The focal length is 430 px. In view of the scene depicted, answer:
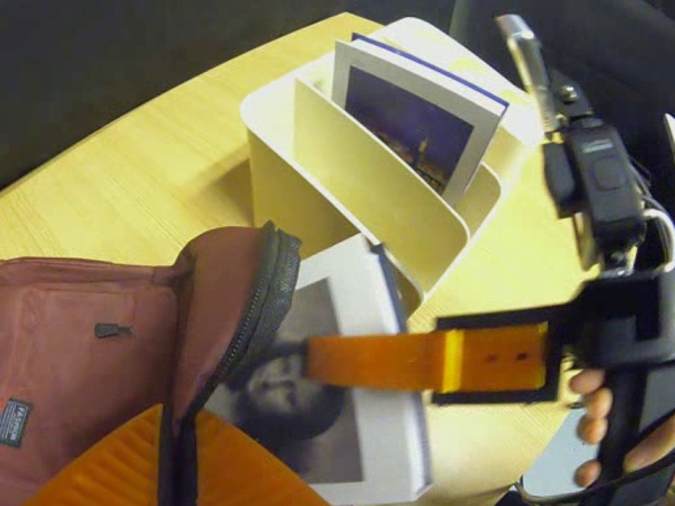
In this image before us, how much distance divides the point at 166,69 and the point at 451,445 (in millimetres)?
668

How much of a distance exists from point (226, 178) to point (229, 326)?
0.41m

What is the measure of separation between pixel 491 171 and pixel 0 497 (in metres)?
0.57

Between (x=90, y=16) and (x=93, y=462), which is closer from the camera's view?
(x=93, y=462)

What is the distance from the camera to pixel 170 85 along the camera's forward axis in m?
0.57

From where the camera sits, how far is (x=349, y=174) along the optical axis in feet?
1.43

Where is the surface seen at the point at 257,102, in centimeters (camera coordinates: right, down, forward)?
(-6.4, -15.4, 35.4)

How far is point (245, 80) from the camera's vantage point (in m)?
0.63

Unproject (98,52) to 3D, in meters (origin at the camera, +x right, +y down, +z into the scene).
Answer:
(-0.266, -0.286, 0.397)

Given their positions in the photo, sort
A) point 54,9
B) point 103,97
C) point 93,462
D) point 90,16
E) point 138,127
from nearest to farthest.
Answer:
point 93,462 → point 54,9 → point 90,16 → point 103,97 → point 138,127

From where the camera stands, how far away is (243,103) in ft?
1.12

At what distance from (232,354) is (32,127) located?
0.47 metres

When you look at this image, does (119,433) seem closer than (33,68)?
Yes

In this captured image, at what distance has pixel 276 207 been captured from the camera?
0.41 m

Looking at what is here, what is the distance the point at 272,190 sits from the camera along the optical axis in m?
0.40

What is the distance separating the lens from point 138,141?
0.53 meters

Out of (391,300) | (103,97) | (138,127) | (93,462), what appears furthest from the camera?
(138,127)

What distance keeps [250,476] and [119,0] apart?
52.3 centimetres

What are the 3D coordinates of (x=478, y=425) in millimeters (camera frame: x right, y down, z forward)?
(173, 202, 408)

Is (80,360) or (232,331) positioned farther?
(80,360)

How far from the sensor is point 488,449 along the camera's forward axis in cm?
39.7

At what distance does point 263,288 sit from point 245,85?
58.0cm

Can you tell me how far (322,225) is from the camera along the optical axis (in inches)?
14.61
